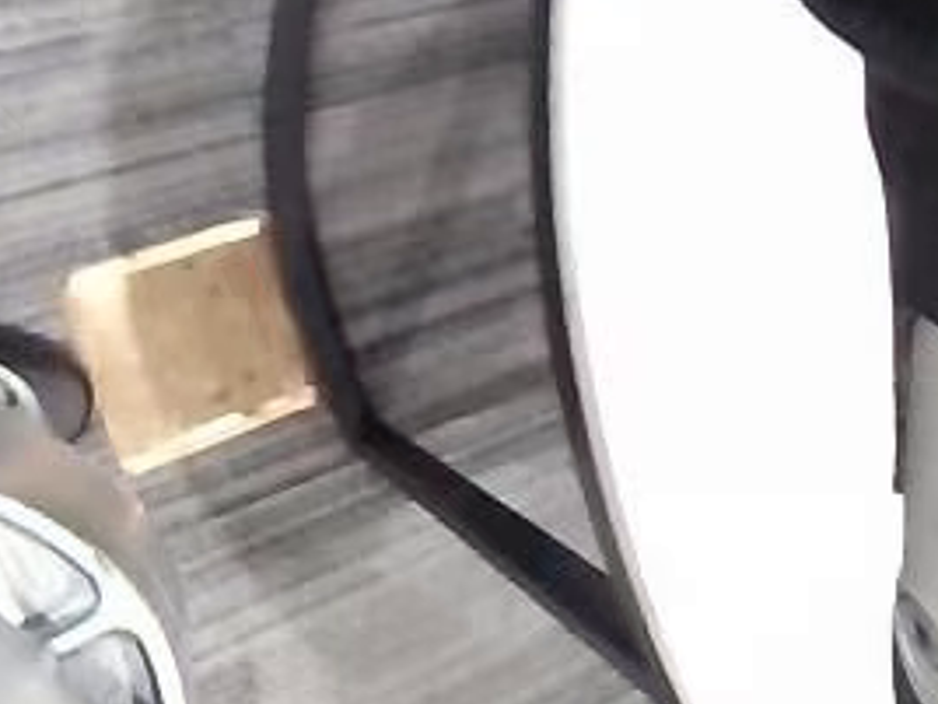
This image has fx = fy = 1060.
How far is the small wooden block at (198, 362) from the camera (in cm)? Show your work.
Actual span ≈ 11.2 cm
Opposite edges: (160, 245), (224, 438)
Span in the image = √((224 - 160)² + (438 - 245)²) = 203 px
Depth = focal length · actual span / span in the image = 1060 · 11.2 / 203 = 58.5 cm
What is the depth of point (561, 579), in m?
0.374
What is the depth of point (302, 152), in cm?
59.8
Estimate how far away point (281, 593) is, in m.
0.605
